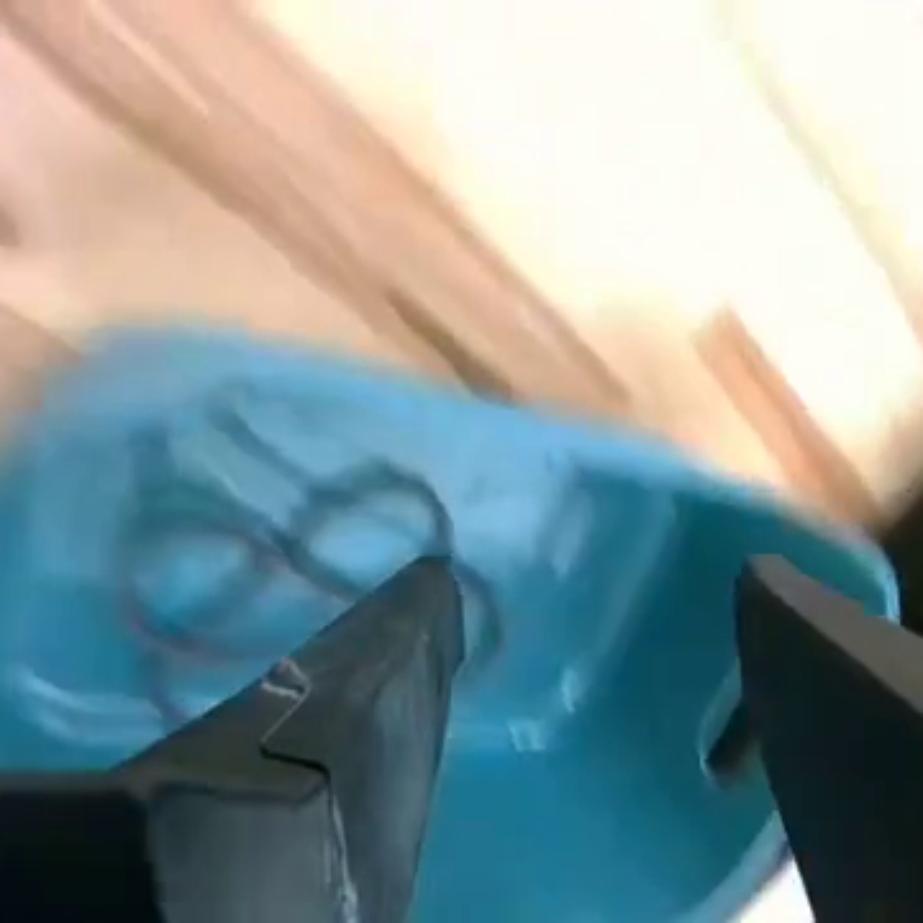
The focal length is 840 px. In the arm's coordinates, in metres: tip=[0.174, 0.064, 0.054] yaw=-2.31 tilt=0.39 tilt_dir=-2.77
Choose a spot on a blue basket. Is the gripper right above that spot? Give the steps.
Blue basket: at (590, 829)
Spot straight below the gripper: (466, 383)
Offset right in the picture ≈ 0.015 m
Offset up in the picture ≈ -0.098 m
Picture right, in the arm's axes = (cos(yaw), sin(yaw)) = (cos(-2.31), sin(-2.31)) = (-0.674, -0.739)
Picture up, in the arm's axes = (-sin(yaw), cos(yaw)) = (0.739, -0.674)
Move = offset right * picture right + offset up * picture up = 0.015 * (-0.674, -0.739) + (-0.098) * (0.739, -0.674) = (-0.083, 0.055) m
New position = tip + move = (0.174, 0.064) + (-0.083, 0.055) = (0.091, 0.119) m
Length of the move = sqrt((-0.083)^2 + 0.055^2) = 0.100 m
Lined up (within 0.02 m)? 0.100 >= 0.02, so no
